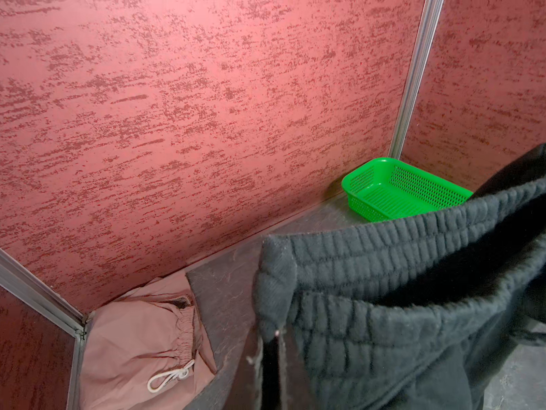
the spot at pixel 131,198 depth (from camera): 21.5 in.
depth to the spot at pixel 455,156: 30.3 in.
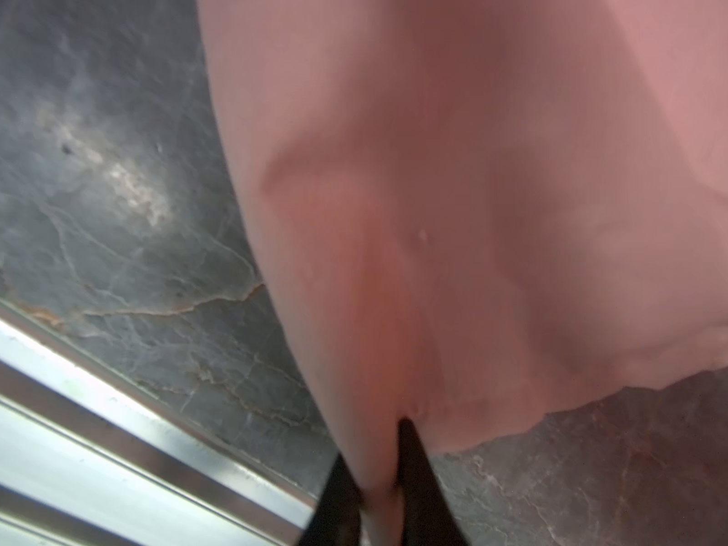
the spot at pixel 101,359 depth (from camera): 3.3 in.
depth to the spot at pixel 652,71: 3.8 in.
